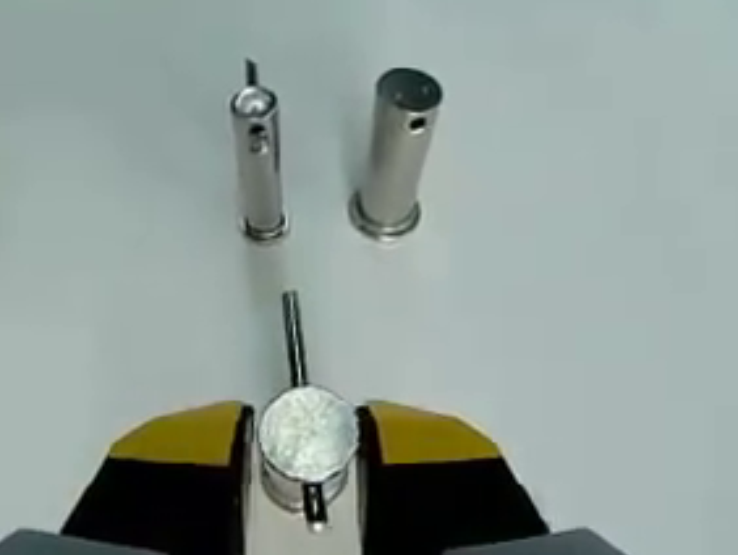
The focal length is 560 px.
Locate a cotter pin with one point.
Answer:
(294,333)

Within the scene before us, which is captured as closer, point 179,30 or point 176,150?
point 176,150

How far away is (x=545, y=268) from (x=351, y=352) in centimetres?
8.1

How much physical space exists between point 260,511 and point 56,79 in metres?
0.215

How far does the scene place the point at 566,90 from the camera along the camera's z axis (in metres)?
0.257

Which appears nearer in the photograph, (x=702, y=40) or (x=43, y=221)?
(x=43, y=221)

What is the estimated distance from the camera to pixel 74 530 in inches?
2.67

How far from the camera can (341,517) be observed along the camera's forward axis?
15.7 centimetres

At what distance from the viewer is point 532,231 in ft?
0.700

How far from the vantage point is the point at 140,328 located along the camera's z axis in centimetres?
17.6

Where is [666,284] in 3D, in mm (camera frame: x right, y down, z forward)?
(124, 9, 208)

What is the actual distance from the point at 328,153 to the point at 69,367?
0.426 ft

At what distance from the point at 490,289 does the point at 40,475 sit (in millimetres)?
165

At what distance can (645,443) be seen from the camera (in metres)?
0.176

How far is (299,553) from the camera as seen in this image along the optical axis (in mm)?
150

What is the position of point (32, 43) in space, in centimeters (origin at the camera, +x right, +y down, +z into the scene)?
(-17.8, -12.0, 23.6)

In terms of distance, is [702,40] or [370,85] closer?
[370,85]

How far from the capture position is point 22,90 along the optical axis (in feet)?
0.719
